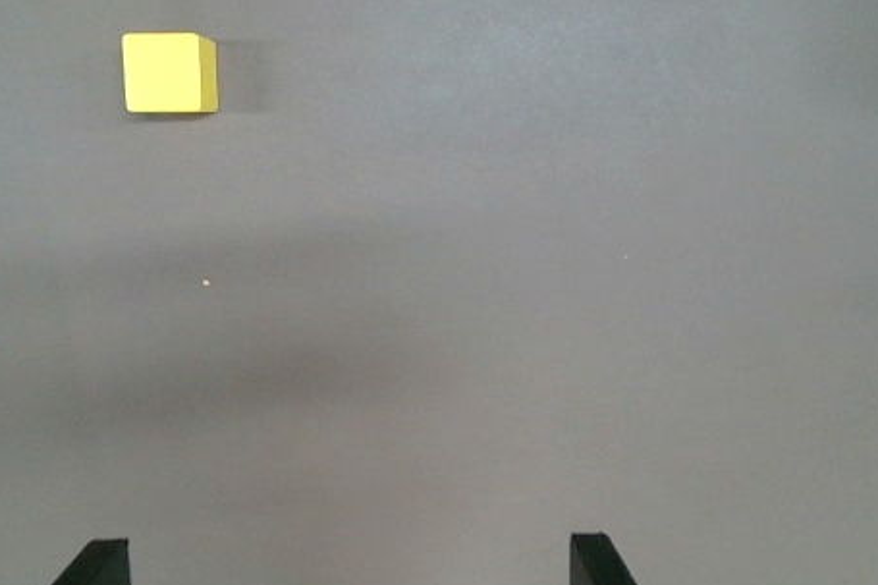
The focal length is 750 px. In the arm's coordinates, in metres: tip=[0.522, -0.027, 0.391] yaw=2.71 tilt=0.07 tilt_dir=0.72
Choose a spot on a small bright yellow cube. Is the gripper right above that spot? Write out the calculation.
Small bright yellow cube: pixel (166, 66)
Where the gripper would land: (396, 260)
Offset right in the image ≈ -0.144 m
Offset up in the image ≈ 0.135 m
Image right, in the arm's axes = (cos(yaw), sin(yaw)) = (cos(2.71), sin(2.71)) = (-0.908, 0.418)
Image up, in the arm's axes = (-sin(yaw), cos(yaw)) = (-0.418, -0.908)
Move = offset right · image right + offset up · image up = -0.144 · (-0.908, 0.418) + 0.135 · (-0.418, -0.908) = (0.074, -0.183) m
New position = tip + move = (0.522, -0.027) + (0.074, -0.183) = (0.596, -0.210) m
Distance to move = √(0.074² + (-0.183)²) = 0.197 m
Lined up (within 0.02 m)? 0.197 ≥ 0.02, so no
